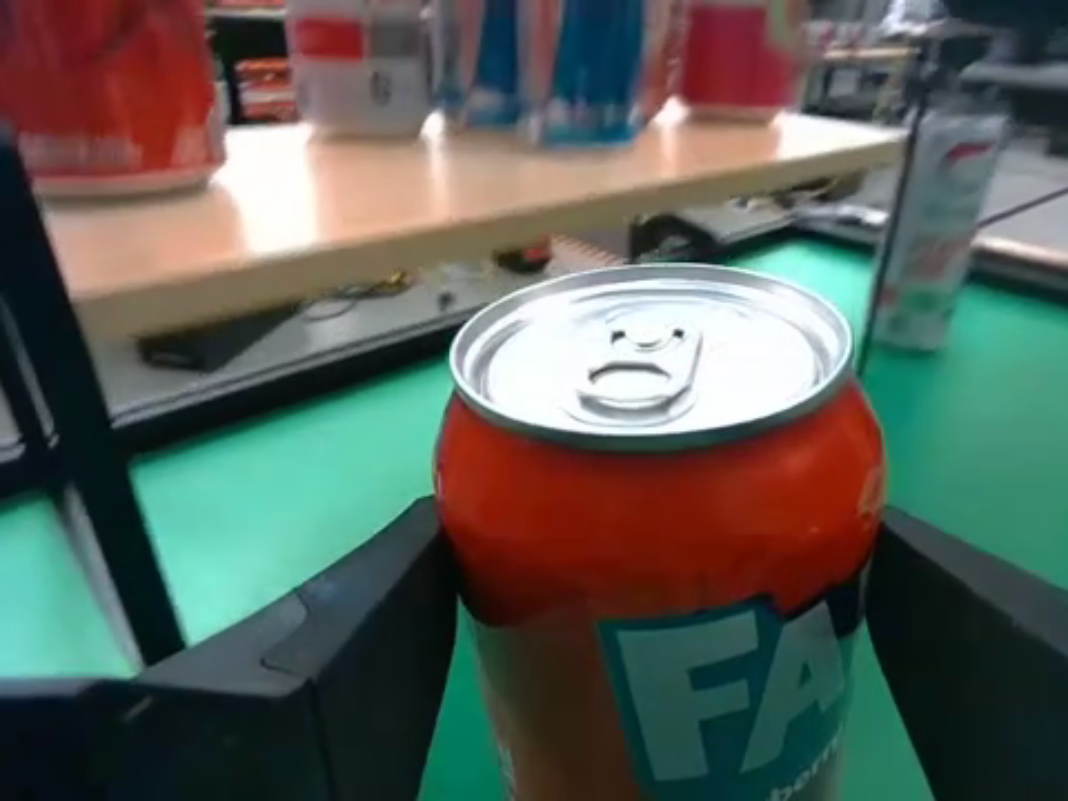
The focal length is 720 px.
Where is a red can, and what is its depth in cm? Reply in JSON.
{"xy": [659, 470], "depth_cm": 7.6}
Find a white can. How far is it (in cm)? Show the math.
Pixel: (357, 41)
Edge pixels: (292, 68), (428, 68)
Size in the image = 428 - 292 = 136 px
True size ≈ 5.6 cm
Distance from the camera = focal length · true size / size in the image = 720 · 5.6 / 136 = 29.6 cm
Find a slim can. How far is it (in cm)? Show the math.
Pixel: (744, 67)
Edge pixels: (686, 53), (801, 62)
Size in the image = √((801 - 686)² + (62 - 53)²) = 115 px
True size ≈ 6.2 cm
Distance from the camera = focal length · true size / size in the image = 720 · 6.2 / 115 = 38.8 cm
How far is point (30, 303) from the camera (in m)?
0.143
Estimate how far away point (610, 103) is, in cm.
29.3
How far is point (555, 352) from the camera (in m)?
0.093
